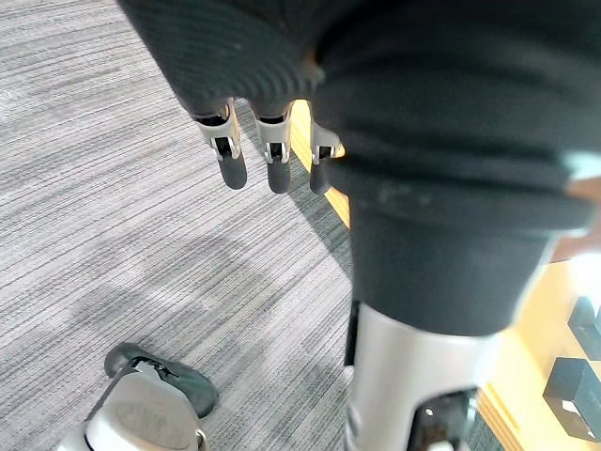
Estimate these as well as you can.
Identify whichever of point column 542, row 113 and point column 227, row 90 lies farther from the camera. Answer in a sentence.
Answer: Of the pair point column 542, row 113 and point column 227, row 90, the one farther out is point column 227, row 90.
In three-dimensional space, how far apart are point column 284, row 400 and point column 23, row 359, in centimeters? Answer in a sentence.
Answer: A string stretched from point column 284, row 400 to point column 23, row 359 would measure 40.1 cm.
What's the range from the camera to point column 284, row 400, in centimeters? Answer in a sentence.
Answer: Point column 284, row 400 is at a depth of 51.9 cm.
Distance, point column 26, row 346 to point column 542, row 113, in centimeters? Answer in a sentence.
Answer: Measured in 3D, the distance from point column 26, row 346 to point column 542, row 113 is 59.7 cm.
How far does point column 23, row 359 lie from the point of view of this shot, in centimeters? Answer in a sentence.
Answer: Point column 23, row 359 has a depth from the camera of 40.0 cm.
Say the depth of point column 224, row 64. Answer in centimeters. Answer in a sentence.
Answer: Point column 224, row 64 lies at roughly 7.0 cm from the camera.
Looking at this photo, what's the depth of point column 26, row 346, in centimeters? Answer in a sentence.
Answer: From the lens, point column 26, row 346 is about 40.4 cm away.
Looking at this photo, what's the depth of point column 192, row 66, in centimeters? Answer in a sentence.
Answer: From the look of it, point column 192, row 66 is 7.1 cm from the camera.
